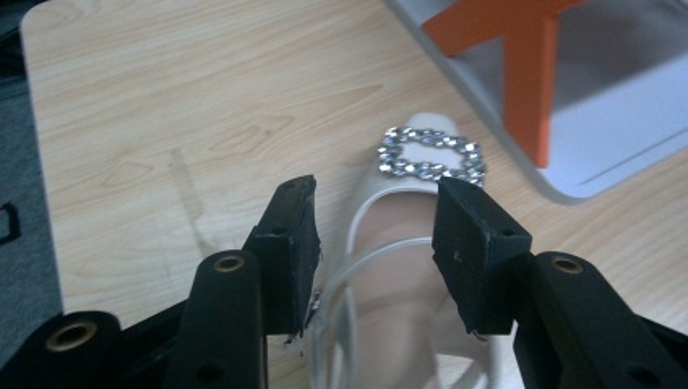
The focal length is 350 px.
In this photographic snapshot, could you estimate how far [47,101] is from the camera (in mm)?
250

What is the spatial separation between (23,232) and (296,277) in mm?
1067

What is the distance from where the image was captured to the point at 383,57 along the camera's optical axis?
28.0cm

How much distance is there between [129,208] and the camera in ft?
0.714

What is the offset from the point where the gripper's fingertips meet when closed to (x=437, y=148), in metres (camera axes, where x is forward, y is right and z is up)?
(0.080, 0.042, 0.033)

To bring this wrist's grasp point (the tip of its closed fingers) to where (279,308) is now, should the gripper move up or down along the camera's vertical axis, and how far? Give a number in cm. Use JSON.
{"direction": "down", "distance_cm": 1.8}

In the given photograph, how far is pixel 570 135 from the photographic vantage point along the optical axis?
0.244 meters

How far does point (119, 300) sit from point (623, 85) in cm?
37.2

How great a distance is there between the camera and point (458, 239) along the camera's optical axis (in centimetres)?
8.9

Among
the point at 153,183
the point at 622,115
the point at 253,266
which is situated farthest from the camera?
the point at 622,115

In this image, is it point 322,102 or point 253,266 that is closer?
point 253,266

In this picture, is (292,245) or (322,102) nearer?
(292,245)

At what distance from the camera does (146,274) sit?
7.89 inches

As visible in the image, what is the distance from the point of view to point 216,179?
228 millimetres

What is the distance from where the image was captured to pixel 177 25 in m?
0.288

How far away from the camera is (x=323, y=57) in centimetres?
27.8

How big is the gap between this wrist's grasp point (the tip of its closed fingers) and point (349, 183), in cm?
11.7

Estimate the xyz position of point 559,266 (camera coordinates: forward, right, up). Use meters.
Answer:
(0.070, 0.043, -0.014)

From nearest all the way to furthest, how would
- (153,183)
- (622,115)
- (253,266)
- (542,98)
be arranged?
(253,266)
(542,98)
(153,183)
(622,115)

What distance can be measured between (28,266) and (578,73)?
1.079m

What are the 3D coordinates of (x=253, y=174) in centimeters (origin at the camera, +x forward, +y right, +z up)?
(23.1, -5.9, 1.4)

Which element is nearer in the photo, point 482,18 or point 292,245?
point 292,245

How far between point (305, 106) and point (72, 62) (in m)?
0.184

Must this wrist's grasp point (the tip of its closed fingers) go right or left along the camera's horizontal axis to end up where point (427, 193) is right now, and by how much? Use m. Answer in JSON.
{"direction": "right", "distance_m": 0.034}

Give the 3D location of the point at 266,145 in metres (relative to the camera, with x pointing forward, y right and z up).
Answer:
(0.241, -0.053, 0.034)

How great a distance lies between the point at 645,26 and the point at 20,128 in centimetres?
131.3

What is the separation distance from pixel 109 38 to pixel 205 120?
120mm
